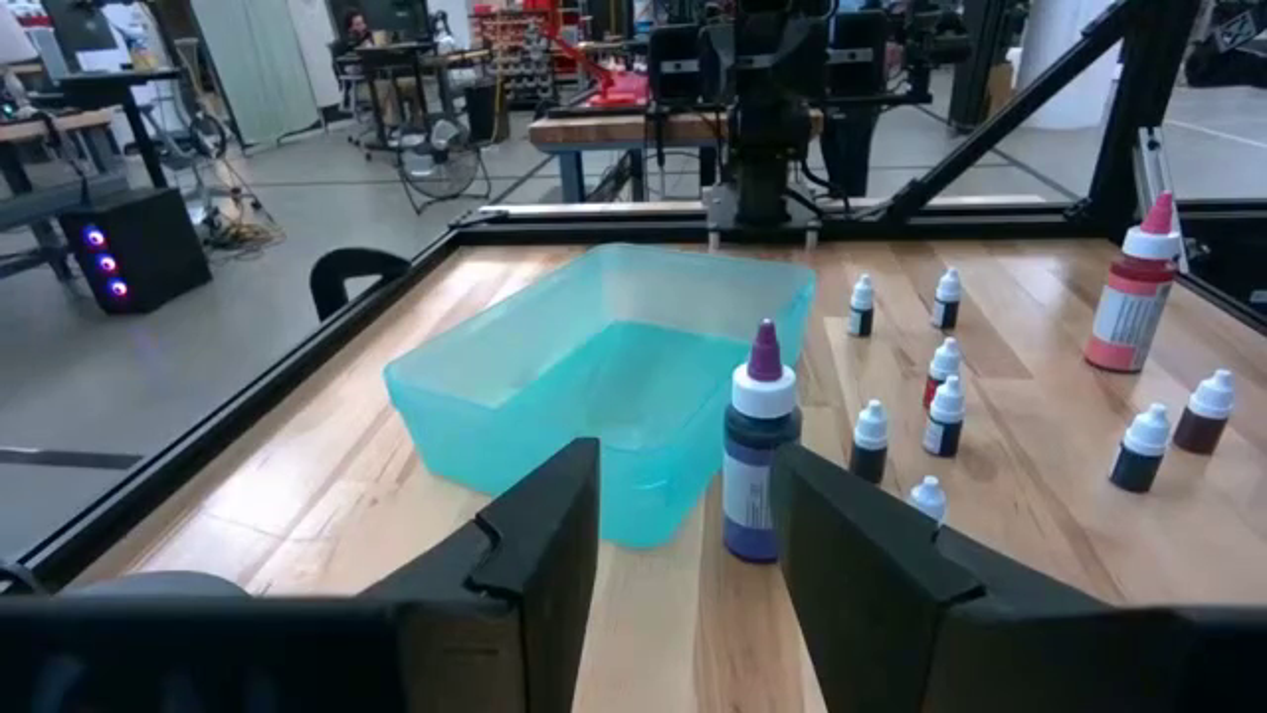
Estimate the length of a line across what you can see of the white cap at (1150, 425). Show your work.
Actual size ≈ 2.6 cm
Endpoints: (1140, 454), (1157, 405)
Size in pixels = √((1157 - 1140)² + (454 - 405)²) = 52 px
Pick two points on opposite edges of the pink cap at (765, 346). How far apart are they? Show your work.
Actual size ≈ 2.6 cm
Endpoints: (765, 319), (765, 381)
Size in pixels = 381 - 319 = 62 px
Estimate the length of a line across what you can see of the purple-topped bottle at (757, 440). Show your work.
Actual size ≈ 2.6 cm
Endpoints: (726, 439), (787, 441)
Size in pixels = √((787 - 726)² + (441 - 439)²) = 61 px
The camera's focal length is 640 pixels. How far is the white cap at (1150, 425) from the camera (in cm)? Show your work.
Distance = focal length × actual size / size in pixels = 640 × 2.6 / 52 = 32.0 cm
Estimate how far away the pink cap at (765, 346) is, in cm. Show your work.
Distance = focal length × actual size / size in pixels = 640 × 2.6 / 62 = 26.8 cm
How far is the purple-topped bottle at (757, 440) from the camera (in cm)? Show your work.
Distance = focal length × actual size / size in pixels = 640 × 2.6 / 61 = 27.3 cm
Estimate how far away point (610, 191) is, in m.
2.459
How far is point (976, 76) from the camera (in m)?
4.302
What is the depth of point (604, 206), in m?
0.857
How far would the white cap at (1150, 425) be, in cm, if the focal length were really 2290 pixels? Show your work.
Distance = focal length × actual size / size in pixels = 2290 × 2.6 / 52 = 114.5 cm
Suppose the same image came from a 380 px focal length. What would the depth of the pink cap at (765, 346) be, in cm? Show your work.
Distance = focal length × actual size / size in pixels = 380 × 2.6 / 62 = 15.9 cm
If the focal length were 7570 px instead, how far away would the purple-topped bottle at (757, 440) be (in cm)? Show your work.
Distance = focal length × actual size / size in pixels = 7570 × 2.6 / 61 = 322.7 cm
